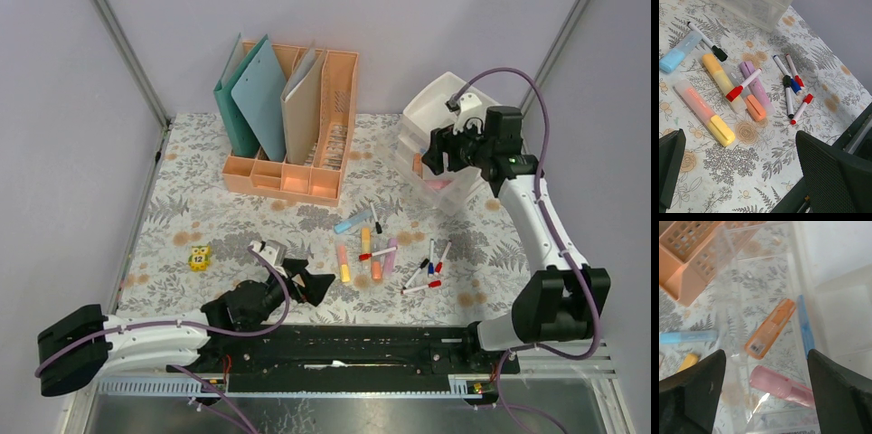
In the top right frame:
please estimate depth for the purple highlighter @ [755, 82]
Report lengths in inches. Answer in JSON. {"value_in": 13.9}
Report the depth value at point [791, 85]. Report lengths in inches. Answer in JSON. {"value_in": 16.9}
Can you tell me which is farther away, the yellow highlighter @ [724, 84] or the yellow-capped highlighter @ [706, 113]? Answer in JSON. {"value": "yellow highlighter"}
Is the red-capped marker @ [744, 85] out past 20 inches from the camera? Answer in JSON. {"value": false}
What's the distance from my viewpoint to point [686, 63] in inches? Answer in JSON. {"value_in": 12.1}
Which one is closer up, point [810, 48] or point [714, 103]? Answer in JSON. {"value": "point [714, 103]"}
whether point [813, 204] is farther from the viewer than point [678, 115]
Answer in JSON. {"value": false}
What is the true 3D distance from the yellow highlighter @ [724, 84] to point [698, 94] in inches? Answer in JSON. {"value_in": 2.1}
